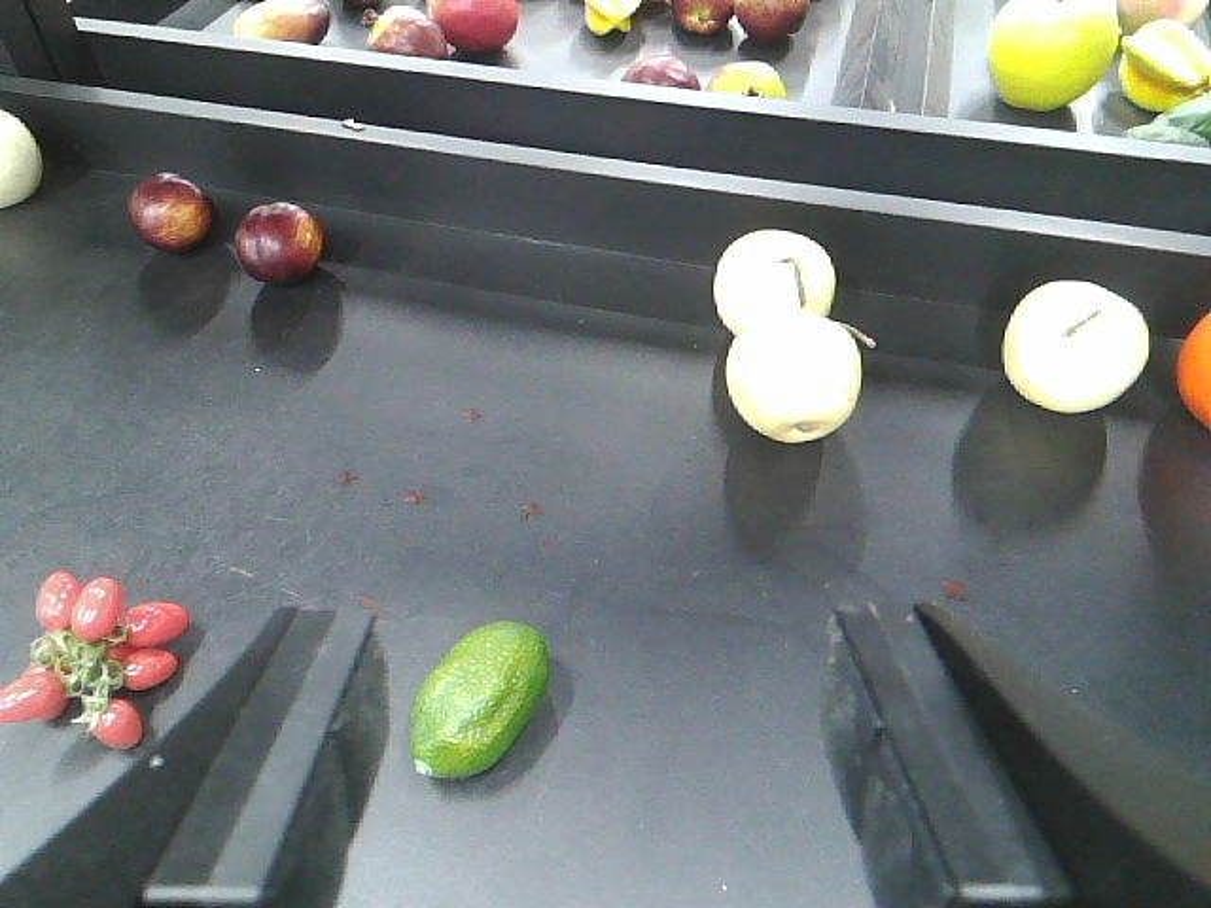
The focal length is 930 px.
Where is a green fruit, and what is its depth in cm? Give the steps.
Location: (473, 708)
Endpoints: (423, 772), (531, 629)
Size in the image = sqrt((531 - 423)^2 + (772 - 629)^2) = 179 px
Actual size ≈ 8.2 cm
Depth = focal length * actual size / size in the image = 930 * 8.2 / 179 = 42.6 cm
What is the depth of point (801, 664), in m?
0.500
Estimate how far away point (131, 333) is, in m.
0.703
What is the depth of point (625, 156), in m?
0.834
